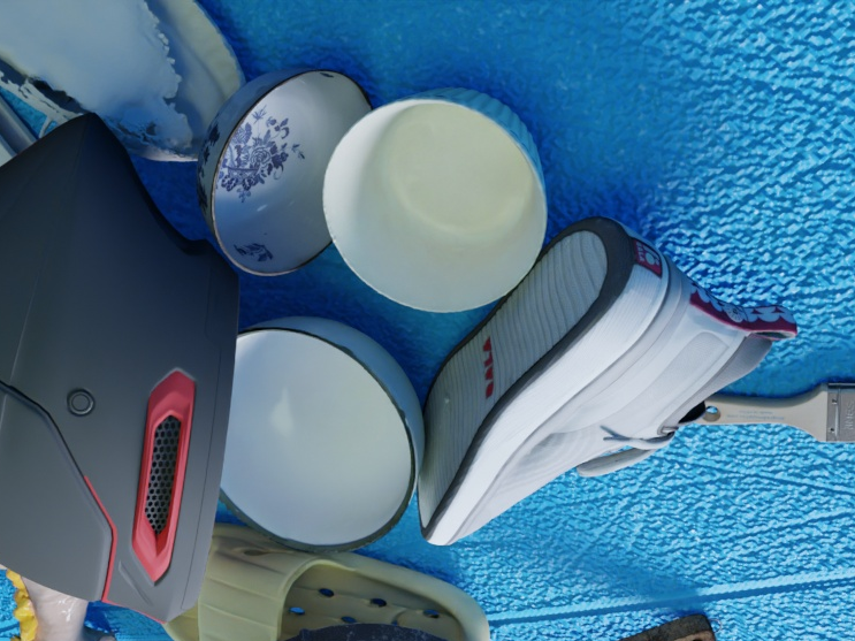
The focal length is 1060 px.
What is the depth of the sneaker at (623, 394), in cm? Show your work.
Edges: (422, 536), (708, 293)
Physical span across the view ≈ 21.2 cm
Span in the image = √((708 - 422)² + (536 - 293)²) = 375 px
Distance from the camera = focal length · physical span / span in the image = 1060 · 21.2 / 375 = 59.9 cm
